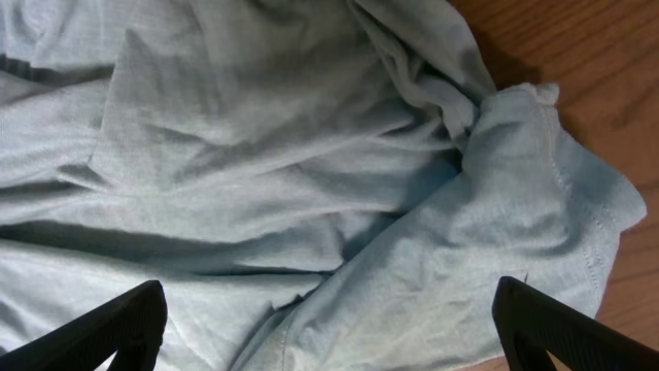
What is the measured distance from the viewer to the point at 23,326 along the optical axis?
0.206 metres

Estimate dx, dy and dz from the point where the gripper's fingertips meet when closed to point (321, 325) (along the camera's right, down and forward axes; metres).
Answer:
(-0.002, 0.042, 0.088)

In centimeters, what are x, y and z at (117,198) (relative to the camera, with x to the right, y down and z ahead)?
(-11.8, 0.8, 18.7)

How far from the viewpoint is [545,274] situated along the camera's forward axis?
0.165 m

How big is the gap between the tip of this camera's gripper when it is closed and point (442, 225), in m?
0.089

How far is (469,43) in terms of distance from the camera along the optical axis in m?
0.162

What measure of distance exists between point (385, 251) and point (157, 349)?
4.43 inches

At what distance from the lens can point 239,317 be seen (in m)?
0.202

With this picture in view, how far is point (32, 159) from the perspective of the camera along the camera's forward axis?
183 millimetres

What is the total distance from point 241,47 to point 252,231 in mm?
98

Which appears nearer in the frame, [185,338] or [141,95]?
[141,95]

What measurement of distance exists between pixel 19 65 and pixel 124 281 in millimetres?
129

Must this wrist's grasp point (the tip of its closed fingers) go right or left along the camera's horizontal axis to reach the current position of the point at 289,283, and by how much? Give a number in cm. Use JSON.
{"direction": "left", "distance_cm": 2.1}

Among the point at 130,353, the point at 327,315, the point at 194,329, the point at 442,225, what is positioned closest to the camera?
the point at 130,353

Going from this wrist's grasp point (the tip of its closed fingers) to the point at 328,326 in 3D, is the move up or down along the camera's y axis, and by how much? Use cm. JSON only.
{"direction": "down", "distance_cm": 4.2}

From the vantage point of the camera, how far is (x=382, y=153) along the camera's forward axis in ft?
0.583

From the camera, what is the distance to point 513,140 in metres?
0.150

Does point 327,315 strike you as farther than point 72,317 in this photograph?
No

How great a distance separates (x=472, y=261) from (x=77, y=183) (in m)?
0.214

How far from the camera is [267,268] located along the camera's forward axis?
19.5cm

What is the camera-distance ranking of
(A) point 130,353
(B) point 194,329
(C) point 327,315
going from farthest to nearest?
(B) point 194,329 → (C) point 327,315 → (A) point 130,353

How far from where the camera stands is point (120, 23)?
167 mm

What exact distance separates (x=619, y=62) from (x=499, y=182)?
0.091m

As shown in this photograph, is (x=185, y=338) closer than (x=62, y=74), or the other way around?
(x=62, y=74)

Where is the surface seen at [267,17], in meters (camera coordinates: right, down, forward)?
(-0.029, -0.083, 0.165)

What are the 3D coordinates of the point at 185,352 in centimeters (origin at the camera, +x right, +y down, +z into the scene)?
(-8.8, 10.6, 20.8)
